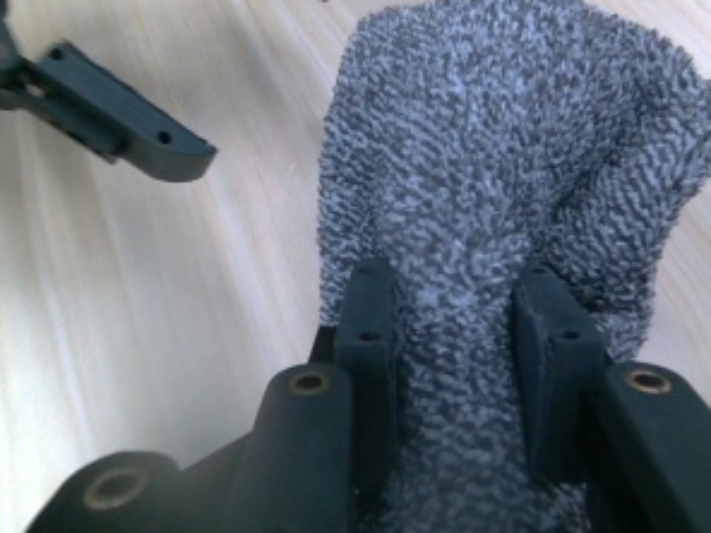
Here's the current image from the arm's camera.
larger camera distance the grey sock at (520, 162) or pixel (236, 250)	pixel (236, 250)
